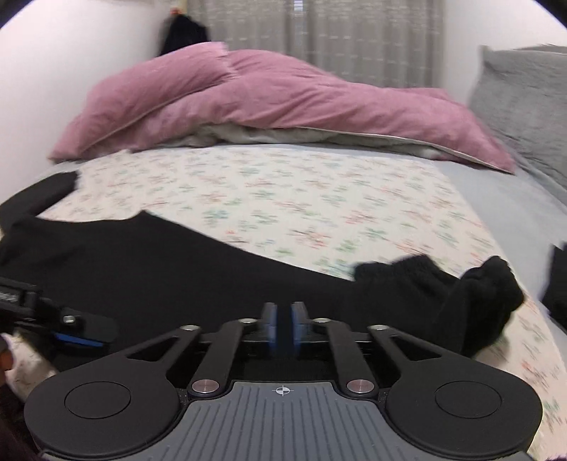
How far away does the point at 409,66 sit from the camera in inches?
75.57

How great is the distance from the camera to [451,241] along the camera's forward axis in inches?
15.59

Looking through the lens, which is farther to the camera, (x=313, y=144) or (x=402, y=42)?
(x=402, y=42)

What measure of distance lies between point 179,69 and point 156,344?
95.2 cm

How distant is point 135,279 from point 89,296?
70mm

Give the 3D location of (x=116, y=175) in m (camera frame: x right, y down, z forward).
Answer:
(-0.478, -0.200, 0.619)

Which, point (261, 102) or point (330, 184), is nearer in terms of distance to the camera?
point (330, 184)

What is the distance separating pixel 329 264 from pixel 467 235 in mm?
282

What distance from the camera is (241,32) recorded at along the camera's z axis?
1.907 metres

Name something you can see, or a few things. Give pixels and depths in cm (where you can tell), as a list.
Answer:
- gathered waistband (478, 301)
- pink duvet (283, 99): 73.8 cm
- floral sheet (283, 195): 50.8 cm

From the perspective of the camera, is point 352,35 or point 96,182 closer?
point 96,182

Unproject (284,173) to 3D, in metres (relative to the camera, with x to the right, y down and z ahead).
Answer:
(-0.003, -0.168, 0.593)

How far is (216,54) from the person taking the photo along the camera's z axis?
29.96 inches

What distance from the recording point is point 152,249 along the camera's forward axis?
1.070 ft

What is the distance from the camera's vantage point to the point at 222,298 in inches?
10.85

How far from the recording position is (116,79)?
704mm

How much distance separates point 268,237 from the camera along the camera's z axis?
0.407 m

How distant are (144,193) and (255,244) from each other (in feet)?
1.075
